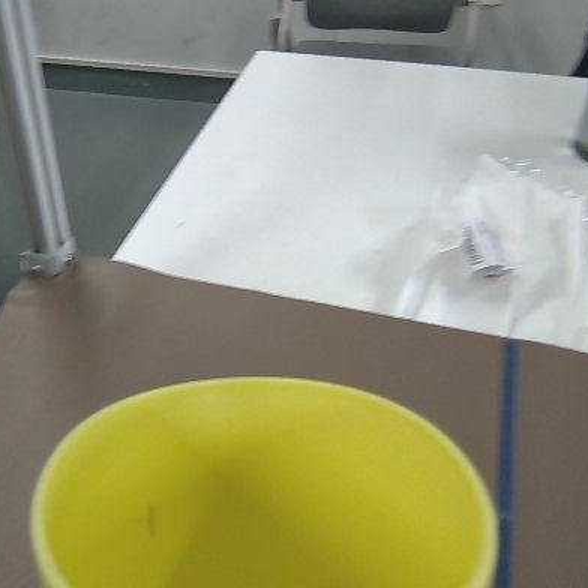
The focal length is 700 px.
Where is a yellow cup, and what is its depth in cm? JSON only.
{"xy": [230, 482], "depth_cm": 17.5}
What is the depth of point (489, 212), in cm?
74.7
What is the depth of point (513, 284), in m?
0.670
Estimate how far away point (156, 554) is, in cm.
16.2
